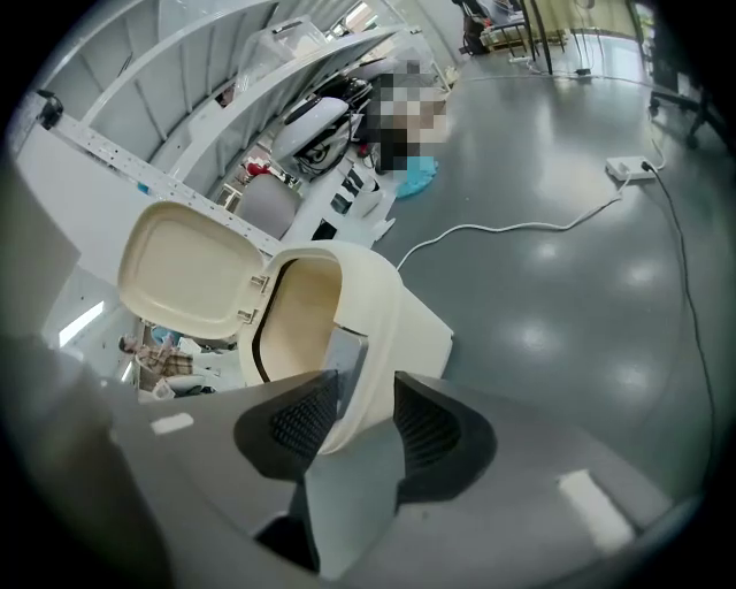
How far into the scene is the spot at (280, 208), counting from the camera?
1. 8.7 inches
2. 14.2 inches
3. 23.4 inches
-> 3
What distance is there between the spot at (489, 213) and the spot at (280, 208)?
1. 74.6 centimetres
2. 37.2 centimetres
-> 1
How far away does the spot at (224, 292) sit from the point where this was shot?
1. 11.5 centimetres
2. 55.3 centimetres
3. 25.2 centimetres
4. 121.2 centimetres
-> 3
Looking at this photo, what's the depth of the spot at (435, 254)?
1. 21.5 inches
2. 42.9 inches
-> 1
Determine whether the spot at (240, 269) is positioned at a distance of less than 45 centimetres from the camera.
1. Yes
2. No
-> 1
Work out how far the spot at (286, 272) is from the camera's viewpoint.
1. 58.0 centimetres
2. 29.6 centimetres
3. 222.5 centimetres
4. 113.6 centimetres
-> 2
